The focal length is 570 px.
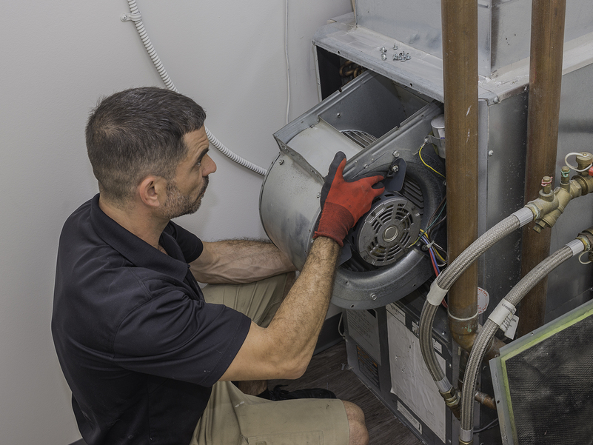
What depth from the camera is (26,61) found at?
1.13 metres

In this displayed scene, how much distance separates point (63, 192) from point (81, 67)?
0.91 feet

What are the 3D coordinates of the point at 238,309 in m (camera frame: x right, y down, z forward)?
(-0.15, 0.23, 1.52)

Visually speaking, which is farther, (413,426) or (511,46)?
(413,426)

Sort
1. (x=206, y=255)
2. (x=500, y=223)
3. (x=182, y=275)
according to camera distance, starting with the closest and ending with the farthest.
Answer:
(x=500, y=223) < (x=182, y=275) < (x=206, y=255)

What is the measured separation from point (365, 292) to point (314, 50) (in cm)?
61

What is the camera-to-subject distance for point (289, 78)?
4.65 ft

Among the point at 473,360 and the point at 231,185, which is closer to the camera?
the point at 473,360

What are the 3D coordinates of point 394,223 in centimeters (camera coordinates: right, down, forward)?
(19, 0, 108)

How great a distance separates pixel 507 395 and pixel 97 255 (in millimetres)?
768

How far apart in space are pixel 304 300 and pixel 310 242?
0.36 feet

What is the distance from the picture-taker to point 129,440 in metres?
1.13

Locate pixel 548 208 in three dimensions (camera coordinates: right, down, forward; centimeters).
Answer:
(43, -2, 97)

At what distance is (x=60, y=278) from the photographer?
1101 millimetres

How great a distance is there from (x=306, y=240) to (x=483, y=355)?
0.38 m

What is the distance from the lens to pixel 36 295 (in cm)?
134

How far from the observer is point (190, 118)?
107 centimetres

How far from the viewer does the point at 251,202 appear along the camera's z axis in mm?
1532

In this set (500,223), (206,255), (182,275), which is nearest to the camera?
(500,223)

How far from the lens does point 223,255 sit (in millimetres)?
1463

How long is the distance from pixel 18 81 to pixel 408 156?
2.56 ft

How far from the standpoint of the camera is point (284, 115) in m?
1.46
